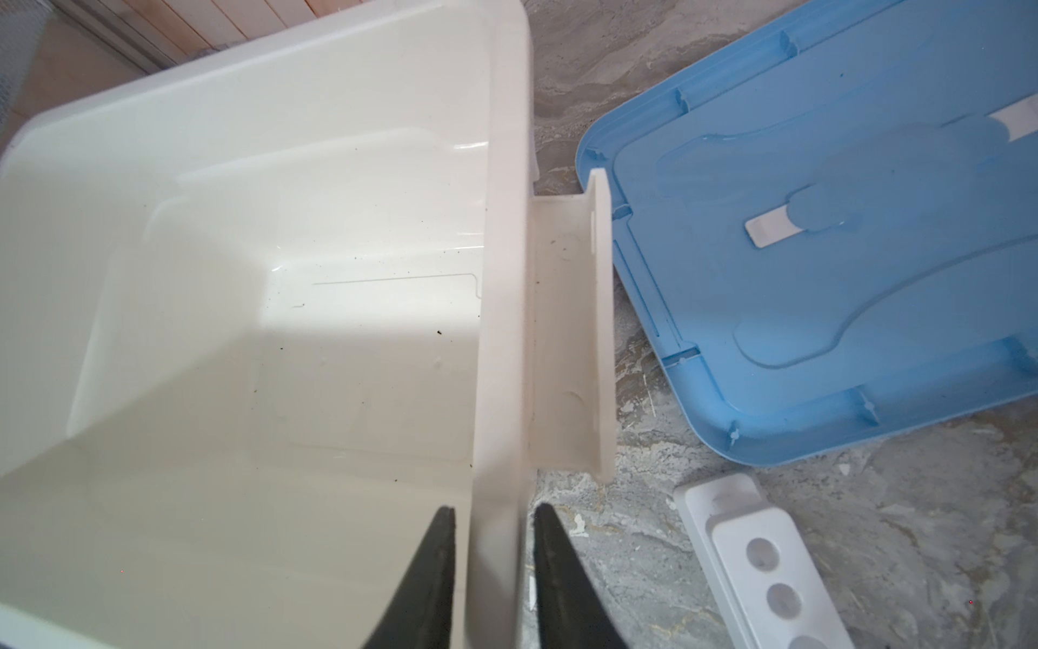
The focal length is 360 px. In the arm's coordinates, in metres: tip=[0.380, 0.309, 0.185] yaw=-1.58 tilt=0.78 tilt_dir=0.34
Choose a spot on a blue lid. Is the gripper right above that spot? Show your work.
Blue lid: at (823, 170)
Spot straight below the gripper: (489, 524)
Gap right in the image ≈ 0.174 m
Gap up in the image ≈ 0.170 m
Image right, in the arm's axes = (cos(yaw), sin(yaw)) = (cos(-1.58), sin(-1.58)) = (-0.009, -1.000)
Image up, in the arm's axes = (-sin(yaw), cos(yaw)) = (1.000, -0.009)
Move = gap right * image right + gap up * image up = 0.174 * (-0.009, -1.000) + 0.170 * (1.000, -0.009) = (0.168, -0.176) m
Target = tip + move = (0.380, 0.309) + (0.168, -0.176) = (0.548, 0.133) m
Distance to move = sqrt(0.168^2 + (-0.176)^2) = 0.243 m
Lined up (within 0.02 m)? 0.243 >= 0.02, so no
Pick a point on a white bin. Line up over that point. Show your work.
White bin: at (308, 318)
Spot straight below the gripper: (489, 524)
Gap right in the image ≈ -0.224 m
Gap up in the image ≈ 0.109 m
Image right, in the arm's axes = (cos(yaw), sin(yaw)) = (cos(-1.58), sin(-1.58)) = (-0.009, -1.000)
Image up, in the arm's axes = (-sin(yaw), cos(yaw)) = (1.000, -0.009)
Move = gap right * image right + gap up * image up = -0.224 * (-0.009, -1.000) + 0.109 * (1.000, -0.009) = (0.111, 0.223) m
Target = tip + move = (0.380, 0.309) + (0.111, 0.223) = (0.491, 0.532) m
Distance to move = sqrt(0.111^2 + 0.223^2) = 0.249 m
Lined up already (within 0.02 m)? 0.249 >= 0.02, so no
